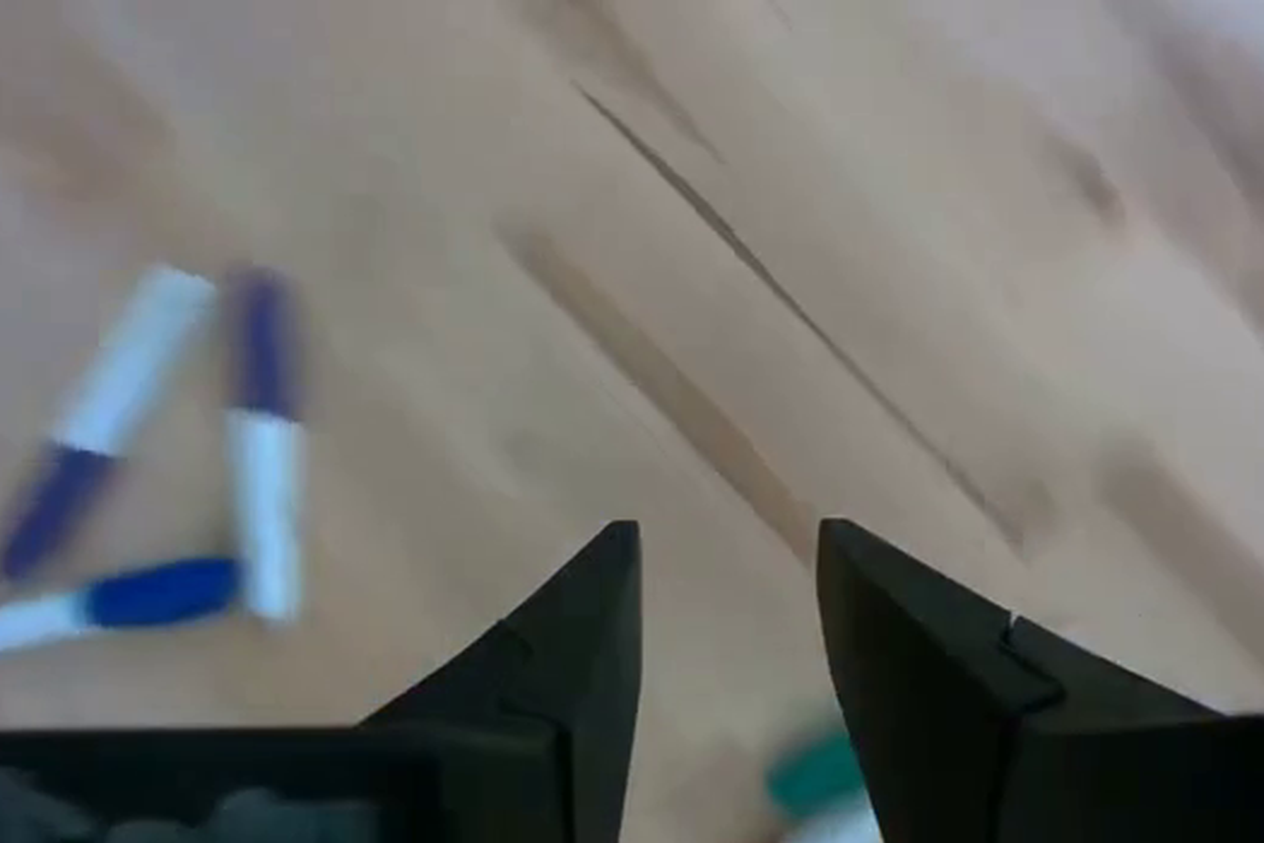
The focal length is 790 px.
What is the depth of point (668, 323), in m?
0.207
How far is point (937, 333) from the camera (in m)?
0.207
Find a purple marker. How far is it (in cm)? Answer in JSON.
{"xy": [172, 302], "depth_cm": 20.4}
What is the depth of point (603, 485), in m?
0.205
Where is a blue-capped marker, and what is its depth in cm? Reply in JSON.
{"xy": [261, 420], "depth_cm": 19.8}
